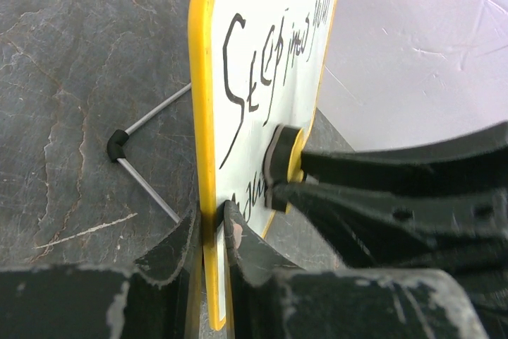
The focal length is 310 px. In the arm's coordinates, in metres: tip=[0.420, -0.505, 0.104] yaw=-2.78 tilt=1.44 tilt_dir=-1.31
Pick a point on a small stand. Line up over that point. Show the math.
Small stand: at (118, 138)
Spot straight below the gripper: (212, 208)
Gap right in the picture ≈ -0.027 m
Gap up in the picture ≈ 0.080 m
Picture right, in the arm's axes = (cos(yaw), sin(yaw)) = (cos(-2.78), sin(-2.78)) = (-0.935, -0.354)
Picture up, in the arm's axes = (-sin(yaw), cos(yaw)) = (0.354, -0.935)
Move = gap right × picture right + gap up × picture up = -0.027 × (-0.935, -0.354) + 0.080 × (0.354, -0.935) = (0.054, -0.065) m
New position = tip + move = (0.420, -0.505) + (0.054, -0.065) = (0.474, -0.570) m
Distance to move = √(0.054² + (-0.065)²) = 0.085 m
Lined up before moving (within 0.02 m)? 0.085 ≥ 0.02, so no
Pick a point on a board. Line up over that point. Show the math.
Board: at (258, 39)
Spot straight below the gripper: (212, 208)
Gap right in the picture ≈ -0.015 m (as if seen from straight overhead; perspective puts the point's pixel right of the landing spot)
Gap up in the picture ≈ 0.060 m
Picture right, in the arm's axes = (cos(yaw), sin(yaw)) = (cos(-2.78), sin(-2.78)) = (-0.935, -0.354)
Picture up, in the arm's axes = (-sin(yaw), cos(yaw)) = (0.354, -0.935)
Move = gap right × picture right + gap up × picture up = -0.015 × (-0.935, -0.354) + 0.060 × (0.354, -0.935) = (0.035, -0.051) m
New position = tip + move = (0.420, -0.505) + (0.035, -0.051) = (0.455, -0.556) m
Distance to move = √(0.035² + (-0.051)²) = 0.062 m
Lined up before moving (within 0.02 m)? 0.062 ≥ 0.02, so no
